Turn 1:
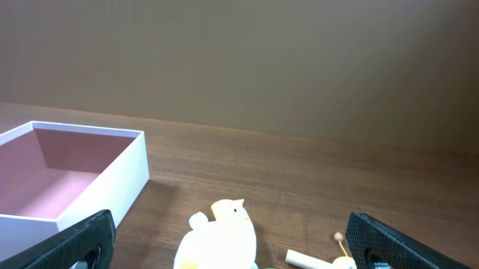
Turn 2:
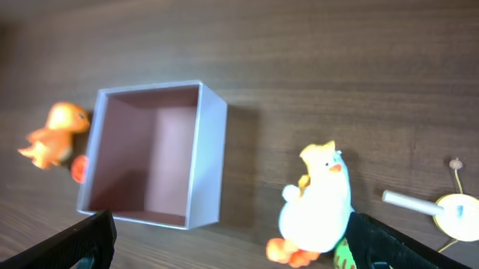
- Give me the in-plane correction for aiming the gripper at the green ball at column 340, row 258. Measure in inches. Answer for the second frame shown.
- Right 5 inches, down 7 inches
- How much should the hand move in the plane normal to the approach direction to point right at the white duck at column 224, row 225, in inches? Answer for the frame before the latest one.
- Left 1 inch, down 5 inches
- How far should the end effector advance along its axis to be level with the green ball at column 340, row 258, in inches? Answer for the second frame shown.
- 5 inches
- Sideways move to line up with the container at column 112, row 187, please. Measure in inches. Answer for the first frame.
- Left 6 inches
